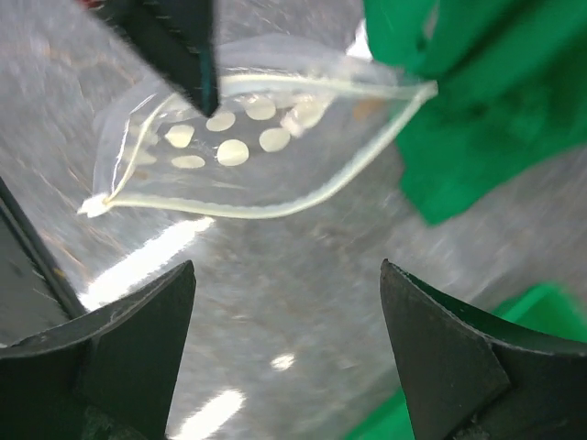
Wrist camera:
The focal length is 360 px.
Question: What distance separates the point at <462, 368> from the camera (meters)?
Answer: 0.078 meters.

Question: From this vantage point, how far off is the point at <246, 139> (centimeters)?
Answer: 42.0 centimeters.

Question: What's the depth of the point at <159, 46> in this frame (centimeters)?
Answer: 19.5 centimeters.

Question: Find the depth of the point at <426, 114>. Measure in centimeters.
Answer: 42.2 centimeters.

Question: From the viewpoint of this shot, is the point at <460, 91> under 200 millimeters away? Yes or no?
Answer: No.

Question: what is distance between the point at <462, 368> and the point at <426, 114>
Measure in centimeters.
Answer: 39.8 centimeters.

